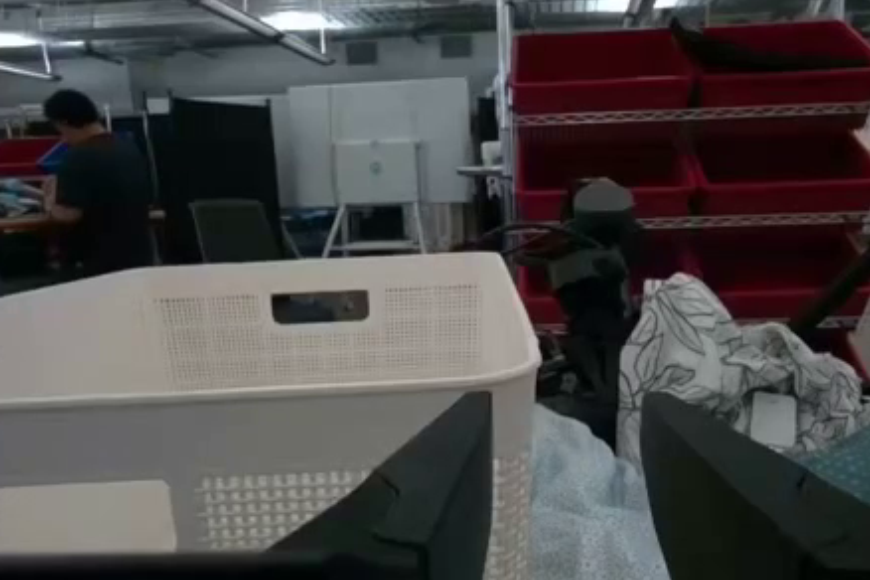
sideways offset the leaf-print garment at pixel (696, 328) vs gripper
13.4 centimeters to the right or so.
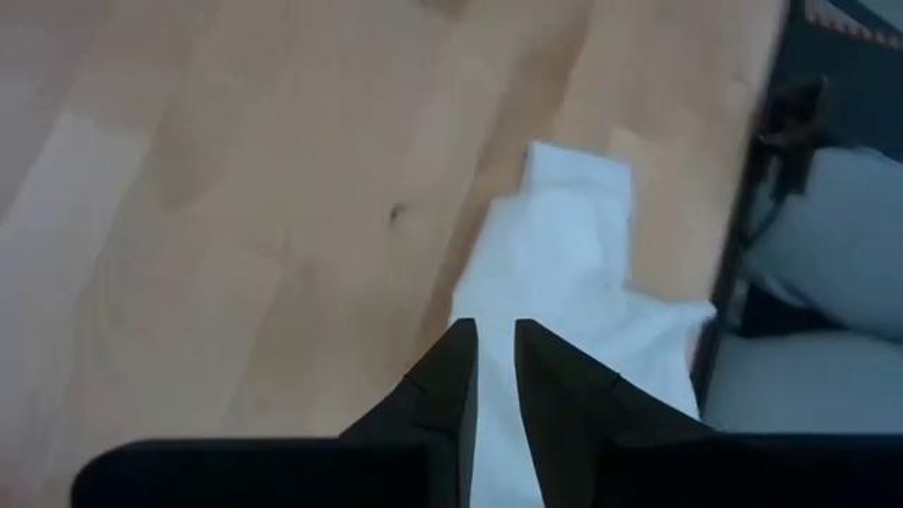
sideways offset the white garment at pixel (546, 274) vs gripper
3.9 centimeters to the right or so.
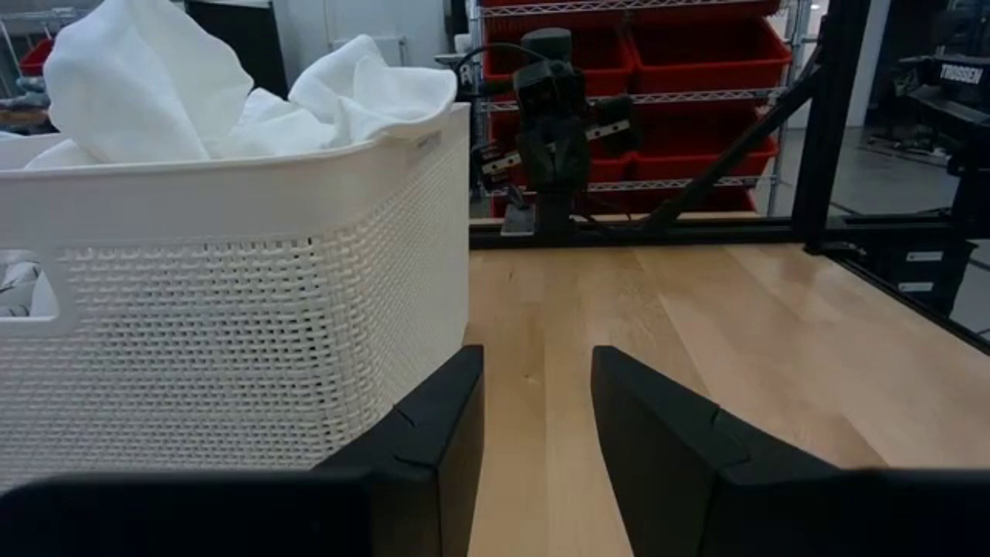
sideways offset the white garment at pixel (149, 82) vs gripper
15.2 centimeters to the left or so.
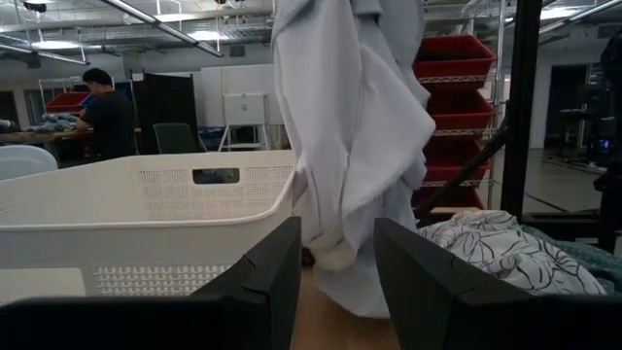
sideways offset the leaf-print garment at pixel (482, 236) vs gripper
18.1 centimeters to the right or so.
